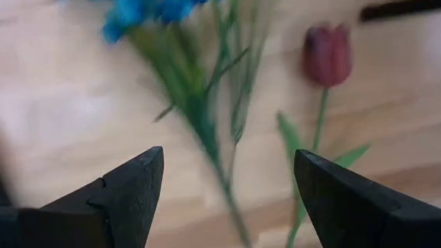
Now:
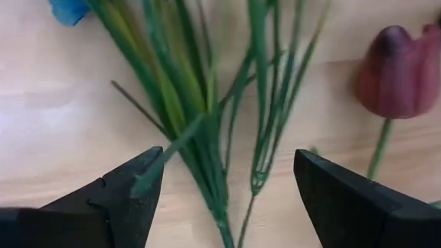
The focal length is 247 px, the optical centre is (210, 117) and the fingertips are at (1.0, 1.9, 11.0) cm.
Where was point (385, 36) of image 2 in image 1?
[309, 33]
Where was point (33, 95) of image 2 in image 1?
[88, 90]
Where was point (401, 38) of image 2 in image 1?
[318, 34]
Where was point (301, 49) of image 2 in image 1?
[257, 47]
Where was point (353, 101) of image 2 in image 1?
[301, 75]
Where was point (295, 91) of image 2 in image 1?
[256, 74]
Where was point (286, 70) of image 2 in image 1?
[247, 61]
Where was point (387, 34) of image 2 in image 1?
[310, 32]
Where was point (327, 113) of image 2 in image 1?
[286, 86]
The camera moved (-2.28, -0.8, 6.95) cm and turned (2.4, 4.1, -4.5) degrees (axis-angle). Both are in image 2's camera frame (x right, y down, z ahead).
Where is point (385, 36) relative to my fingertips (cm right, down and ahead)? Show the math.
Same point in image 1: (309, 33)
Lens distortion: small
Without the rotation = (309, 33) rotated by (-2.4, -4.1, 4.5) degrees = (294, 53)
Parallax in x = 294 - 385 = -91 px
Pixels from centre = 294 - 210 = 84 px
Depth = (focal length * move right - pixels from centre * move ahead) / parallax = (247 * (-2.28) - 84 * 6.95) / (-91) = (-563.16 - 583.8) / (-91) = -1146.96 / (-91) = 12.6 cm
Right of the camera ~ 9.1 cm
Down from the camera ~ -4.2 cm
Offset = (right, down, depth) - fingertips = (9.1, -4.2, 12.6) - (1.0, 1.9, 11.0) = (8.1, -6.1, 1.6) cm
Would closing now pinch that exact spot? no
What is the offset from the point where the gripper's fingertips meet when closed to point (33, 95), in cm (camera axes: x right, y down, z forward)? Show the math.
Same point in image 1: (88, 90)
Lens distortion: small
Without the rotation = (88, 90) rotated by (-2.4, -4.1, 4.5) degrees = (68, 89)
Parallax in x = 68 - 33 = 35 px
Pixels from centre = 68 - 210 = -142 px
Depth = (focal length * move right - pixels from centre * move ahead) / parallax = (247 * (-2.28) - (-142) * 6.95) / 35 = (-563.16 - (-986.9)) / 35 = 423.74 / 35 = 12.1 cm
Right of the camera = (x - centre x) * depth / focal length = (33 - 210) * 12.1 / 247 = -8.7 cm
Down from the camera = (y - centre y) * depth / focal length = (95 - 117) * 12.1 / 247 = -1.1 cm
Offset = (right, down, depth) - fingertips = (-8.7, -1.1, 12.1) - (1.0, 1.9, 11.0) = (-9.7, -3.0, 1.1) cm
Would closing now pinch that exact spot? no
